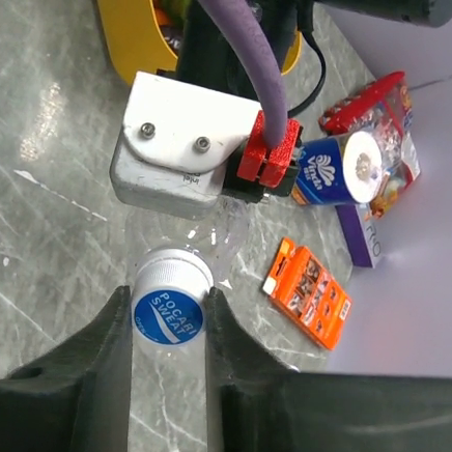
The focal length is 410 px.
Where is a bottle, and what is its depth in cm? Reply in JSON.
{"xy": [180, 256], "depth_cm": 14.3}
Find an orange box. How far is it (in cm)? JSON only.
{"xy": [300, 287], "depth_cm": 63.4}
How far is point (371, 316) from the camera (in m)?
0.72
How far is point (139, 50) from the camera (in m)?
0.40
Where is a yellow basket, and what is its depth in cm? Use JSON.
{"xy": [137, 44], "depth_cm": 39.3}
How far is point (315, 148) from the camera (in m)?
0.60
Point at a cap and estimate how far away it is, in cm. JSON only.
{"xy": [173, 284], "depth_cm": 13.3}
